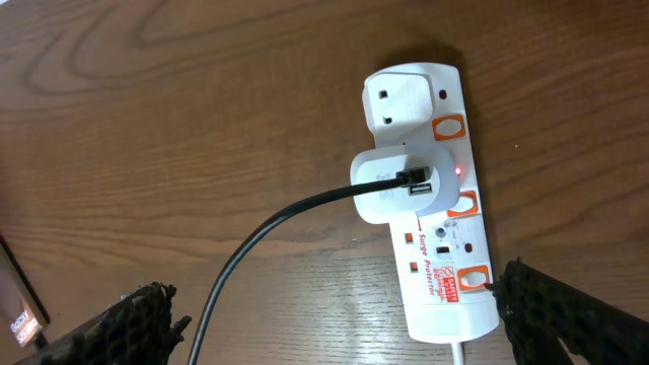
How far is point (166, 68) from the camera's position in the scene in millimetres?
338

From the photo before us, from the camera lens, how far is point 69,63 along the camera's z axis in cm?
38.9

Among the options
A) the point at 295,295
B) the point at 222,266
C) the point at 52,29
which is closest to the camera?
the point at 295,295

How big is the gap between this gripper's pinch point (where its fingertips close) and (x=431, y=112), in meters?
0.173

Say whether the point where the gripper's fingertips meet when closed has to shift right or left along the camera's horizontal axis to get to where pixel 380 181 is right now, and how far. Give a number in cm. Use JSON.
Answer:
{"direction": "right", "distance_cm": 3.7}

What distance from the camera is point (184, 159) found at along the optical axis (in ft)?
1.126

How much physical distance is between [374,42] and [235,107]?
14.1 centimetres

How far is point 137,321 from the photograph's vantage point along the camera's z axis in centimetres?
8.2

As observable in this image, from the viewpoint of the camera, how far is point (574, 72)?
219 mm

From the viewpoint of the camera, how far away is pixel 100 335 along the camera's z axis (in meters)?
0.069

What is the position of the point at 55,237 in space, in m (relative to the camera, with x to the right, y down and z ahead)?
(-0.355, 0.076, 0.434)

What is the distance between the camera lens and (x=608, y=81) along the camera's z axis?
21.4 cm

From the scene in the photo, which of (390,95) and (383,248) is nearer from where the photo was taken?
(390,95)

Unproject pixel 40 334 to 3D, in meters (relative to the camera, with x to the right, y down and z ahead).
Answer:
(-0.401, 0.218, 0.464)

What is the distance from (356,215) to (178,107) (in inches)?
8.38

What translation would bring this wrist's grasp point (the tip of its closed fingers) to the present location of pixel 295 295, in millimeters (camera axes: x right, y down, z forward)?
(-25, 75, 219)

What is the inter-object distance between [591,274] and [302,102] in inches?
9.97

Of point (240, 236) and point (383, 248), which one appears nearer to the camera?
point (383, 248)

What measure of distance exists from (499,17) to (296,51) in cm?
15.8

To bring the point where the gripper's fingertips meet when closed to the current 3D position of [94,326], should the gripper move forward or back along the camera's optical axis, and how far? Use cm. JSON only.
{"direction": "back", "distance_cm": 2.6}

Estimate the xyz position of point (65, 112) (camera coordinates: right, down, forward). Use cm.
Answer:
(-31.5, -8.5, 40.0)

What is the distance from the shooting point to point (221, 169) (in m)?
0.327

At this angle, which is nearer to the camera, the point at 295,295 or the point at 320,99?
the point at 320,99

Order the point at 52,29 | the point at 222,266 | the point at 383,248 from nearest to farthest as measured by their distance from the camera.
the point at 383,248, the point at 222,266, the point at 52,29

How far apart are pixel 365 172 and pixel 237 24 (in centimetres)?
19.7

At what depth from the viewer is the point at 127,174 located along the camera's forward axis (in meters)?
0.375

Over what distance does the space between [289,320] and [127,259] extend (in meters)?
0.217
